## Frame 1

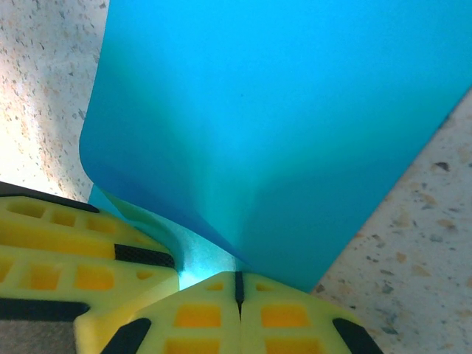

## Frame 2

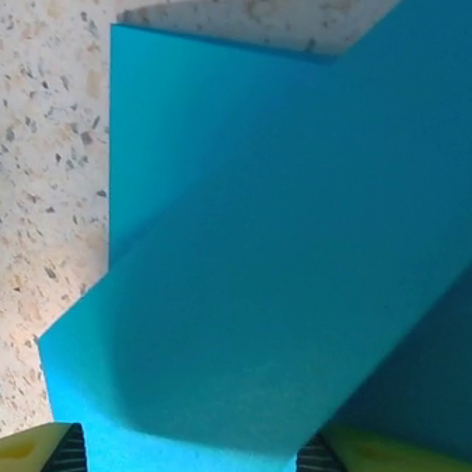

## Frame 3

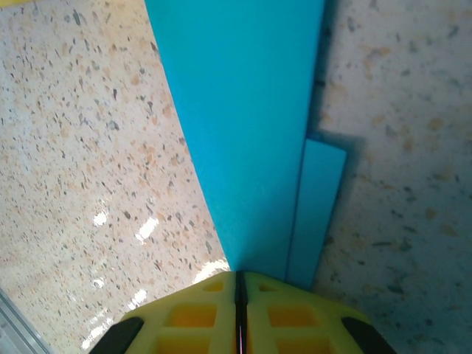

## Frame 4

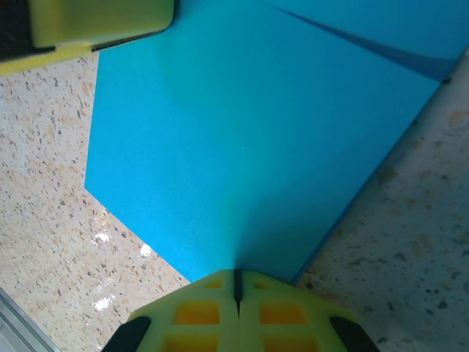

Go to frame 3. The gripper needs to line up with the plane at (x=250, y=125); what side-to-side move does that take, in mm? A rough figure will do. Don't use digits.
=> Two millimetres right.
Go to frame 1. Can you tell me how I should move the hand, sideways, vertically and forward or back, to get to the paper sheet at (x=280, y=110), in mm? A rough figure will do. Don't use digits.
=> Nine millimetres right / fifty-seven millimetres up / one millimetre forward.
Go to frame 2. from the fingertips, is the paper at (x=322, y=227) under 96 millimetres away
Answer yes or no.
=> Yes.
